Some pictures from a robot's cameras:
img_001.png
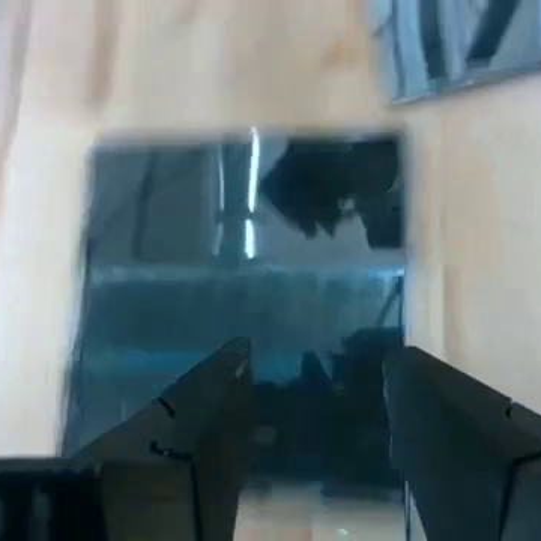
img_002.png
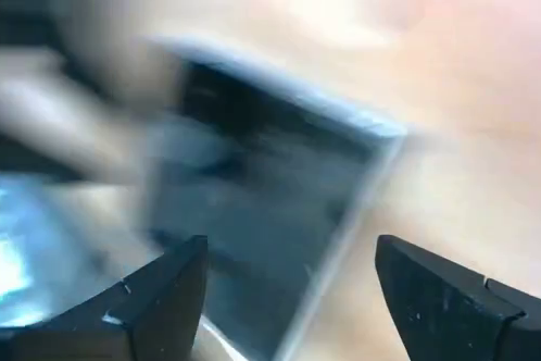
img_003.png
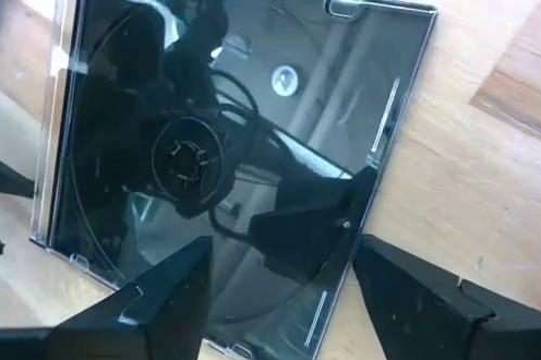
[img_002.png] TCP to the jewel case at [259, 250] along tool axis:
2.5 inches
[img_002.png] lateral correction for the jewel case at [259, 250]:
left
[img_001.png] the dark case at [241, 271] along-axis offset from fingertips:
3.1 inches
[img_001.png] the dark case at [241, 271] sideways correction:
0.9 inches left
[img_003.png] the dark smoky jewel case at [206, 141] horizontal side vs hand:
left
